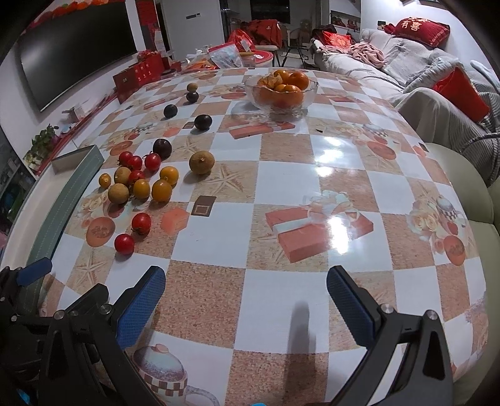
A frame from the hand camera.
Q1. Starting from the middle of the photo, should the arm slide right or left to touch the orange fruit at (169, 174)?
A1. Left.

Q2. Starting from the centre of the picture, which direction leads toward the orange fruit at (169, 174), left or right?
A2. Left.

